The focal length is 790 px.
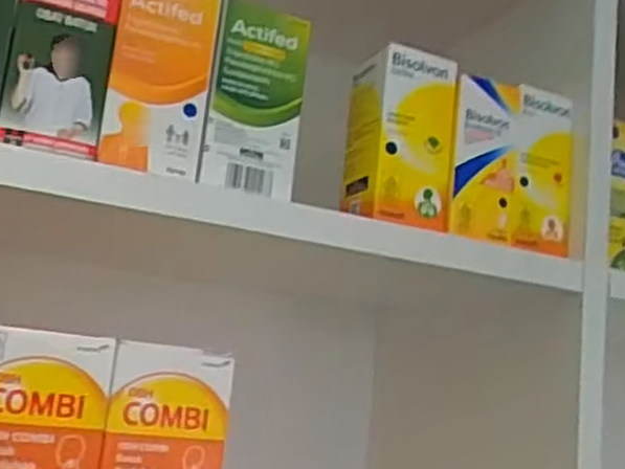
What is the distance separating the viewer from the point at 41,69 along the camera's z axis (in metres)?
0.38

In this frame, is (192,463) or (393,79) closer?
(192,463)

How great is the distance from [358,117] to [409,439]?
0.901 ft

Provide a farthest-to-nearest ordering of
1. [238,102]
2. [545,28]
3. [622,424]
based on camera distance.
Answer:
[622,424], [545,28], [238,102]

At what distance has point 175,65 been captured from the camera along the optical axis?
409 mm

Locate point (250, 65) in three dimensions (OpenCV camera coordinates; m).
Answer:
(-0.033, -0.090, 0.420)

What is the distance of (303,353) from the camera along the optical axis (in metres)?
0.70

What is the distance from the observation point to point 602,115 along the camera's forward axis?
500 mm

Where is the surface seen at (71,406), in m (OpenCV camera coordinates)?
(-0.110, 0.079, 0.365)

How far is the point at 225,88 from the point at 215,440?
17.9cm

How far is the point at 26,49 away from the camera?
37.6cm

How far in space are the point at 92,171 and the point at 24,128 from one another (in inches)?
1.42

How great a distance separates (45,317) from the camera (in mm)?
686

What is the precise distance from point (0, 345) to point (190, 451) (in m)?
0.10

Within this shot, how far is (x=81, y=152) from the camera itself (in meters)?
0.38

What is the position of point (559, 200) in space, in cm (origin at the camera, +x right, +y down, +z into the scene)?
(15.6, -2.1, 49.8)

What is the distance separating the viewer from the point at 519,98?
1.619ft

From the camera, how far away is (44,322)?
685 millimetres

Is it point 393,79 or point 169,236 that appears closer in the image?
point 393,79

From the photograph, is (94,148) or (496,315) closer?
(94,148)

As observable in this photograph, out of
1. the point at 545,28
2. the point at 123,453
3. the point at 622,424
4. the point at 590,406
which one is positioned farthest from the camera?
the point at 622,424

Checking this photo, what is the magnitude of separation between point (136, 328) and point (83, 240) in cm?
9.4

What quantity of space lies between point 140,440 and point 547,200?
283mm
